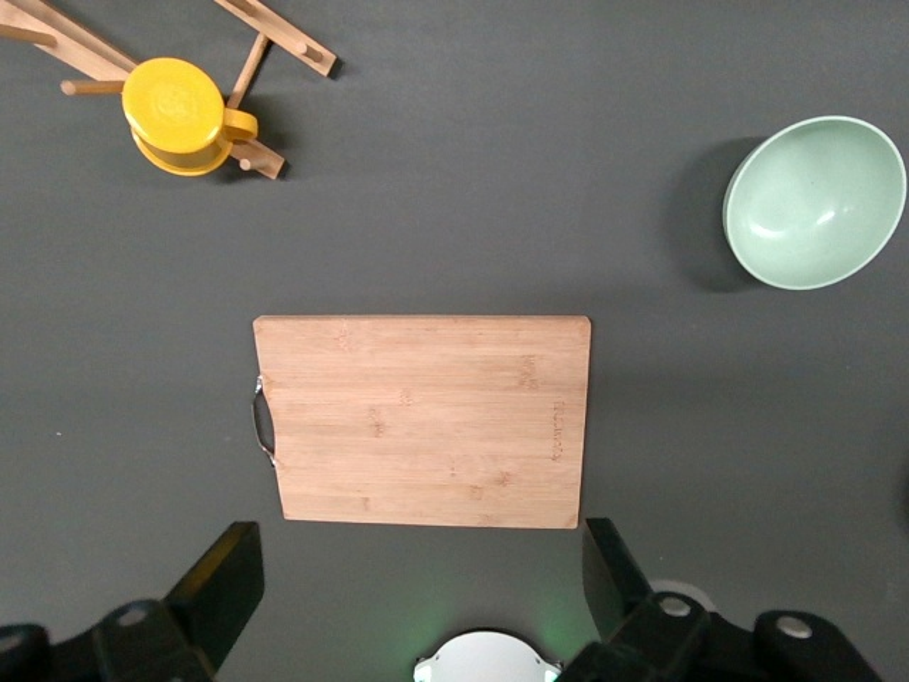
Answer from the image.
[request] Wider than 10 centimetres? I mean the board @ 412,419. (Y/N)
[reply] Y
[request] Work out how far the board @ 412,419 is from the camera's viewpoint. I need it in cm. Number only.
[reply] 56.9
